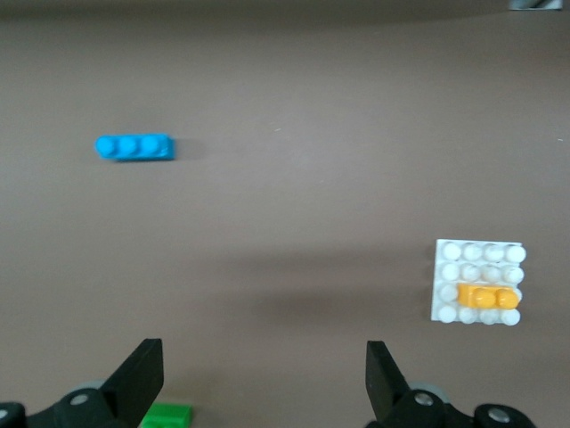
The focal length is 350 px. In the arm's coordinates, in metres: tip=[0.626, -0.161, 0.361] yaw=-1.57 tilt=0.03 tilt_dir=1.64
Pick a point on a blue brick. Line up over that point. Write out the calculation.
Blue brick: pixel (143, 146)
Spot straight below the gripper: (288, 236)
Offset right in the picture ≈ -0.199 m
Offset up in the picture ≈ 0.138 m
Picture right, in the arm's axes = (cos(yaw), sin(yaw)) = (cos(-1.57), sin(-1.57)) = (0.001, -1.000)
Picture up, in the arm's axes = (-sin(yaw), cos(yaw)) = (1.000, 0.001)
Move = offset right × picture right + offset up × picture up = -0.199 × (0.001, -1.000) + 0.138 × (1.000, 0.001) = (0.138, 0.199) m
Target = tip + move = (0.626, -0.161) + (0.138, 0.199) = (0.764, 0.038) m
Length of the move = √(0.138² + 0.199²) = 0.242 m
Lined up to begin with (within 0.02 m)? 0.242 ≥ 0.02, so no
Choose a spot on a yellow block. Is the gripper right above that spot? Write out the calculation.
Yellow block: pixel (477, 296)
Spot straight below the gripper: (288, 236)
Offset right in the picture ≈ 0.266 m
Offset up in the picture ≈ -0.083 m
Picture right, in the arm's axes = (cos(yaw), sin(yaw)) = (cos(-1.57), sin(-1.57)) = (0.001, -1.000)
Picture up, in the arm's axes = (-sin(yaw), cos(yaw)) = (1.000, 0.001)
Move = offset right × picture right + offset up × picture up = 0.266 × (0.001, -1.000) + (-0.083) × (1.000, 0.001) = (-0.083, -0.266) m
Target = tip + move = (0.626, -0.161) + (-0.083, -0.266) = (0.543, -0.427) m
Length of the move = √((-0.083)² + (-0.266)²) = 0.279 m
Lined up (within 0.02 m)? 0.279 ≥ 0.02, so no
